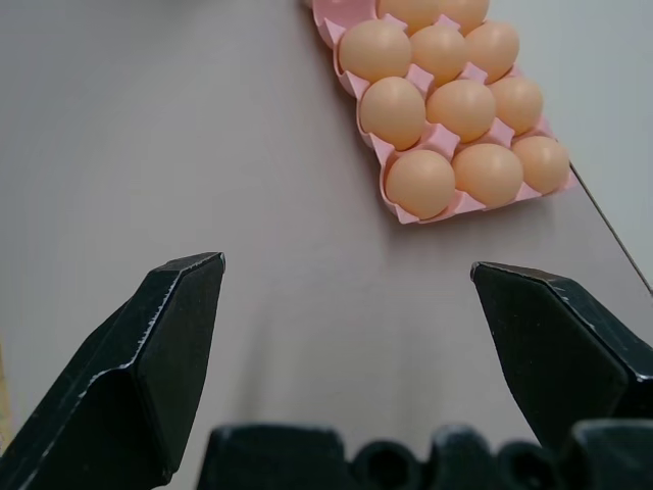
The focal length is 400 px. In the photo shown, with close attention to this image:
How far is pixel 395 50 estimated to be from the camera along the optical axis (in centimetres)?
23.8

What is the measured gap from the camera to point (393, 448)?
2.27 inches

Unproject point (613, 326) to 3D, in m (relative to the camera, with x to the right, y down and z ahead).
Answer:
(0.046, 0.013, 0.064)

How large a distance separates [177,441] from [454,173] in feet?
0.695

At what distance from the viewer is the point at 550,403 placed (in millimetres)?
73

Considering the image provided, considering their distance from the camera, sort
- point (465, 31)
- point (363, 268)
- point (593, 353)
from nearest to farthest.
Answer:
point (593, 353), point (363, 268), point (465, 31)

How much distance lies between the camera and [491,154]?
234 mm

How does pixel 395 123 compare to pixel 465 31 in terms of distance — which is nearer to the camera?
pixel 395 123

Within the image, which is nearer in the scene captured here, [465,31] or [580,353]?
[580,353]

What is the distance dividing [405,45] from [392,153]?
0.069 meters

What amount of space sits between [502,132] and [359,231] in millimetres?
113

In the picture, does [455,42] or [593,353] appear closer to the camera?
[593,353]

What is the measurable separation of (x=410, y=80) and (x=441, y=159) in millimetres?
64

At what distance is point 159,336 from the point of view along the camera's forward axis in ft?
0.205

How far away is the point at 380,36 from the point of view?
239 mm

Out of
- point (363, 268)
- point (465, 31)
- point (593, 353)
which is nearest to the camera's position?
point (593, 353)

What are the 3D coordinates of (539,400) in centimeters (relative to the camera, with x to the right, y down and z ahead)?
(4.1, 3.0, 7.7)

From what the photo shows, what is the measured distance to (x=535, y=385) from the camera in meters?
0.078

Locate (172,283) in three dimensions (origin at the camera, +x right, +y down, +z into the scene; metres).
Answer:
(-0.026, 0.007, 0.070)

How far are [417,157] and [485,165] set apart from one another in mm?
43

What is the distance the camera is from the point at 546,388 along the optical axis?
0.074 meters

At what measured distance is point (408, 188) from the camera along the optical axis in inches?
8.56

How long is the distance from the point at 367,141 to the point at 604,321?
0.194 meters
